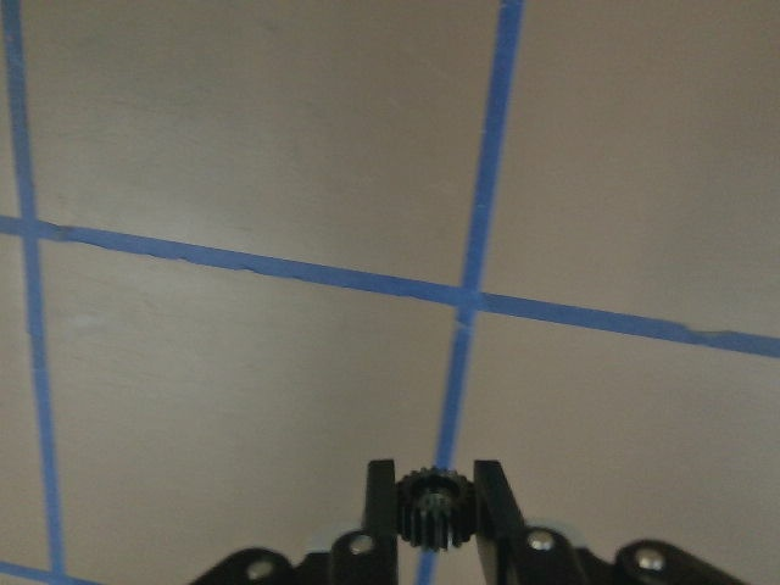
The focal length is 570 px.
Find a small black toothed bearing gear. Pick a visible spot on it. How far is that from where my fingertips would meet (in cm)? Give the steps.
Where the fingertips would meet: at (434, 496), depth: about 16.0 cm
Small black toothed bearing gear: at (436, 514), depth: about 12.9 cm
Ahead = object depth - fingertip depth = 12.9 - 16.0 = -3.1 cm
Right of the fingertips: about -0.2 cm
Down from the fingertips: about -0.7 cm
Straight-line distance = sqrt(ahead^2 + right^2 + down^2) = sqrt((-3.1)^2 + (-0.2)^2 + (-0.7)^2) = 3.2 cm
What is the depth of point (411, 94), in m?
0.27
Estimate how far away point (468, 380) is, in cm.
30.3
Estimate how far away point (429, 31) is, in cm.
25.6
